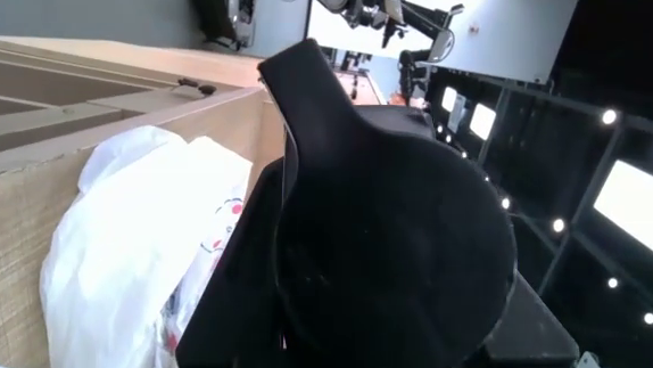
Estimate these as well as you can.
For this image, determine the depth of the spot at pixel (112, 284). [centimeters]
It's roughly 20.9 cm from the lens.
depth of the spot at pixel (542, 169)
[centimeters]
Around 459.7 cm.
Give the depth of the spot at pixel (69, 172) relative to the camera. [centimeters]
Somewhere near 23.5 cm.
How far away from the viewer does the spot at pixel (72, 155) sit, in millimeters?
About 236 mm.
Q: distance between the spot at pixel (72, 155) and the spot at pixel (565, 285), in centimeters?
The distance is about 456.4 cm.
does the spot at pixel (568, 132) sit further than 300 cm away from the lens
Yes.
